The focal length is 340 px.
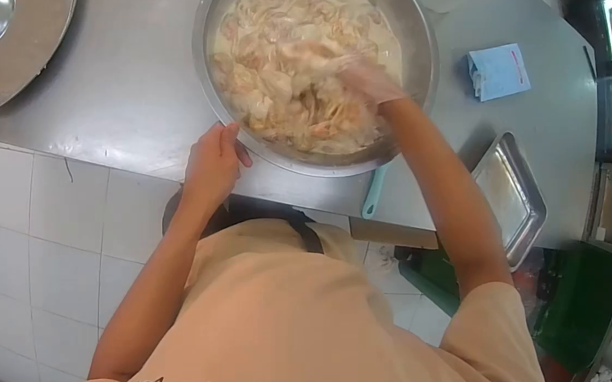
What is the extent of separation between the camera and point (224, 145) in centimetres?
40.6

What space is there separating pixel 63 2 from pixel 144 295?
0.55 meters

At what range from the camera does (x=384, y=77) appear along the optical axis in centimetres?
41.5

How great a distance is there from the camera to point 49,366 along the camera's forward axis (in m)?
1.22

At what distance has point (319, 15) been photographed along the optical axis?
1.673 ft

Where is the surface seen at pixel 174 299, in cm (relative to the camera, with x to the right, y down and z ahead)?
(-14.7, 12.9, 35.5)

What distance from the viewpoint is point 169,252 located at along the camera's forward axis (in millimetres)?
354

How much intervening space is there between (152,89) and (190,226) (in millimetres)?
283

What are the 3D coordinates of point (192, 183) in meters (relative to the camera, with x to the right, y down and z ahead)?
(-0.133, -0.008, 0.379)

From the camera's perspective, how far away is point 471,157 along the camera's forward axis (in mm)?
672

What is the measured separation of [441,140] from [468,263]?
151 mm

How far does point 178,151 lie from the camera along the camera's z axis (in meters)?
0.54

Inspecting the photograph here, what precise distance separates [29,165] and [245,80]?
129.8 cm

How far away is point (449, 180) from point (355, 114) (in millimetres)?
156

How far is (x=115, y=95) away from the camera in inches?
19.10

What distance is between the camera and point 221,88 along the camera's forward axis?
0.47 metres

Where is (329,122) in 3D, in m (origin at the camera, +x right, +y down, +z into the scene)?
(0.034, -0.094, 0.461)
